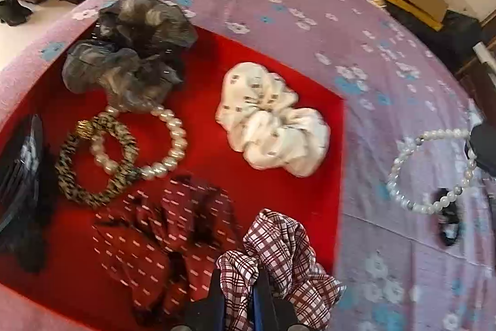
Which side of the photo, top or bottom, should a crop start from so that the grey scrunchie at x=129, y=52 disappears before the dark red dotted scrunchie at x=161, y=238?
Top.
Would sliding the white scrunchie at x=274, y=120 a little leftward in the image bring it nearer to the dark red dotted scrunchie at x=161, y=238?
Yes.
If you widened the canvas to add room next to the red-and-white plaid scrunchie at x=284, y=256 on the side away from the grey scrunchie at x=129, y=52, which edge would you extend, left or right?
Right.
Dragging both straight at the camera, does the white scrunchie at x=274, y=120 reach it before the red-and-white plaid scrunchie at x=284, y=256?
No.
If a detector's box for the white scrunchie at x=274, y=120 landed squarely on the dark red dotted scrunchie at x=161, y=238, is the box displaced to the right or left of where it belongs?
Left.
